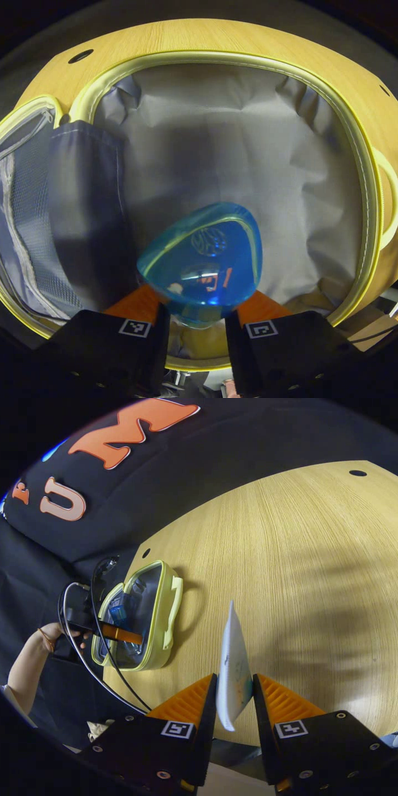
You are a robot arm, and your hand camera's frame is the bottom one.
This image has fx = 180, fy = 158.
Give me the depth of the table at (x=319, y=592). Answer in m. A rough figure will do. 0.20 meters
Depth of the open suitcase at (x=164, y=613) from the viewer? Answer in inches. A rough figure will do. 14 inches
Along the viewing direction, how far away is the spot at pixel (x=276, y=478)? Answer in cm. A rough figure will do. 38 centimeters
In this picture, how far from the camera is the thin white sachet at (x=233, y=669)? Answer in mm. 111 millimeters
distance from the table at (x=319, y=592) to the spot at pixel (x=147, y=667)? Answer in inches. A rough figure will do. 13 inches
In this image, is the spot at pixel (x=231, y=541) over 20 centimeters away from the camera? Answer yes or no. Yes
